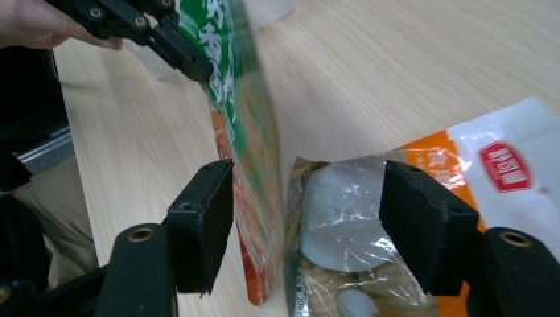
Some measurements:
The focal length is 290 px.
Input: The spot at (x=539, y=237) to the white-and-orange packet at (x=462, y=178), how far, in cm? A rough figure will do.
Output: 6
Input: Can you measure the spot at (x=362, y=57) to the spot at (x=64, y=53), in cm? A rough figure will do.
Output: 43
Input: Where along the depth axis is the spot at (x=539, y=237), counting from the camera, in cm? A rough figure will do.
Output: 15
